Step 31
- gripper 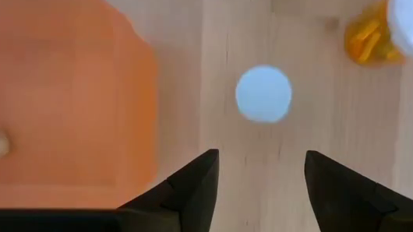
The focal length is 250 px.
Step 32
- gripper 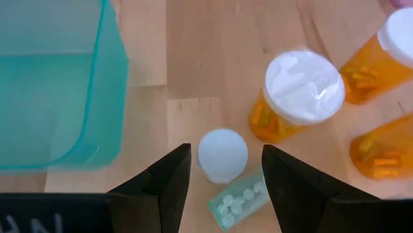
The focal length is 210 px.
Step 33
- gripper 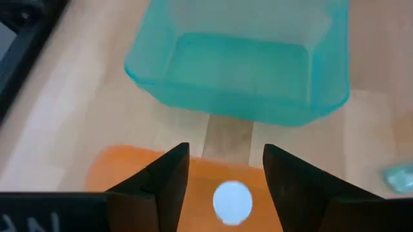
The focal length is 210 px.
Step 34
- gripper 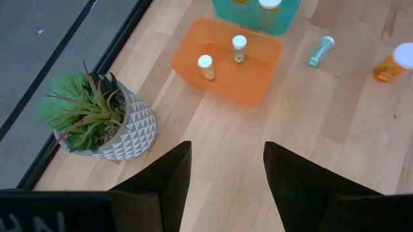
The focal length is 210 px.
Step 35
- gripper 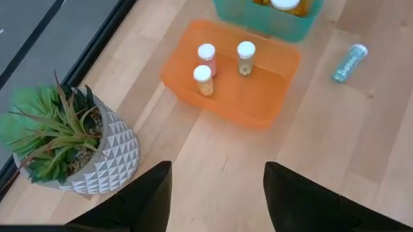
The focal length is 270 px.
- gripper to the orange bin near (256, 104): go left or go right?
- Right
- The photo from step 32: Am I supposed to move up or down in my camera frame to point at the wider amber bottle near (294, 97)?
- Up
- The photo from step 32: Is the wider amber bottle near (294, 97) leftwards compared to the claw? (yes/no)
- No
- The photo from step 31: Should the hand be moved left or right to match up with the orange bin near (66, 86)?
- Left
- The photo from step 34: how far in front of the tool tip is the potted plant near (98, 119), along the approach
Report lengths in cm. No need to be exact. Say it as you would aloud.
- Eighteen centimetres
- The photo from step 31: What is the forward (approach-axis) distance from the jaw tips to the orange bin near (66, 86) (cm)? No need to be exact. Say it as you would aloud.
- Eight centimetres
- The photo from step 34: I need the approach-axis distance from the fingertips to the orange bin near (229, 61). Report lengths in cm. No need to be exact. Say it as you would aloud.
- Thirty-eight centimetres
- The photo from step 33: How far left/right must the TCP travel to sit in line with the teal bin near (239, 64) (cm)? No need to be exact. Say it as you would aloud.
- Right three centimetres
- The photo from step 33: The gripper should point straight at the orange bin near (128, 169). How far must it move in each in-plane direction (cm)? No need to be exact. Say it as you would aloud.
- Left eight centimetres, then down four centimetres
